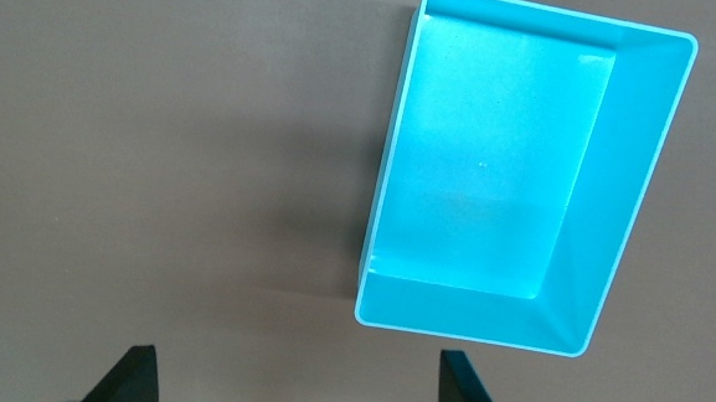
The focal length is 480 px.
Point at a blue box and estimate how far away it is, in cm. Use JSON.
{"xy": [534, 111], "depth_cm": 51.2}
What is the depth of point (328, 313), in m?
0.574
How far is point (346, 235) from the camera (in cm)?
54.8
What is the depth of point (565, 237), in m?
0.536
